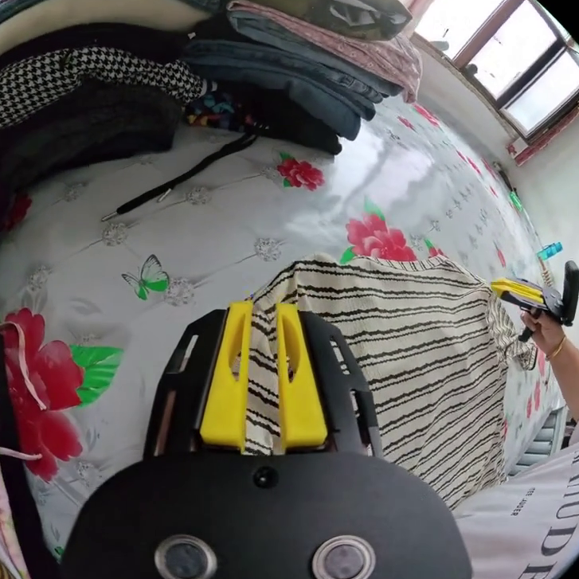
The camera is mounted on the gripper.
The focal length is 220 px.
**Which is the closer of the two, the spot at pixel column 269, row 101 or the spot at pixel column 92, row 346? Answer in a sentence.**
Of the two, the spot at pixel column 269, row 101 and the spot at pixel column 92, row 346, the one nearest the camera is the spot at pixel column 92, row 346.

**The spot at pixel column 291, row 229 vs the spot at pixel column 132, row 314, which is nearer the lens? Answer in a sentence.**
In this photo, of the spot at pixel column 291, row 229 and the spot at pixel column 132, row 314, the one closer to the camera is the spot at pixel column 132, row 314.

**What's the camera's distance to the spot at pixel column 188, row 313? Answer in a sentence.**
In this image, the depth of the spot at pixel column 188, row 313 is roughly 0.244 m.

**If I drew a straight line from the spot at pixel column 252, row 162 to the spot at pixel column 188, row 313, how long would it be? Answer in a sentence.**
The vector from the spot at pixel column 252, row 162 to the spot at pixel column 188, row 313 has a length of 0.288 m.

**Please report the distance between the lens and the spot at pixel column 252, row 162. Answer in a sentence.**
The image puts the spot at pixel column 252, row 162 at a depth of 0.364 m.

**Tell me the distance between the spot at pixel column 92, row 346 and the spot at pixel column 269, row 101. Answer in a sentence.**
The distance of the spot at pixel column 92, row 346 from the spot at pixel column 269, row 101 is about 0.477 m.

